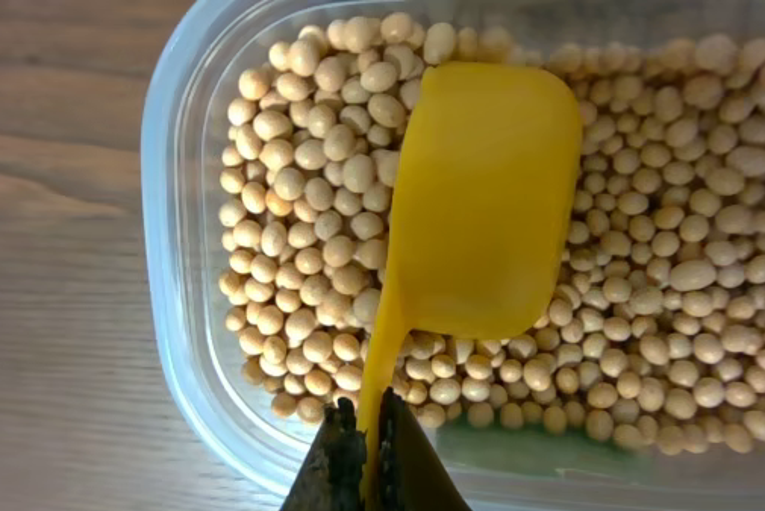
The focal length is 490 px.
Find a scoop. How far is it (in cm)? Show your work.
Pixel: (493, 143)
Edges: (387, 277), (545, 304)
Apparent size = √((545 - 387)² + (304 - 277)²) = 160 px
True size ≈ 3.4 cm
Distance = focal length · true size / apparent size = 490 · 3.4 / 160 = 10.4 cm
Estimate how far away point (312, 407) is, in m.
0.12
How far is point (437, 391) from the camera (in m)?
0.12
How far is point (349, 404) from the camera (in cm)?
9.2
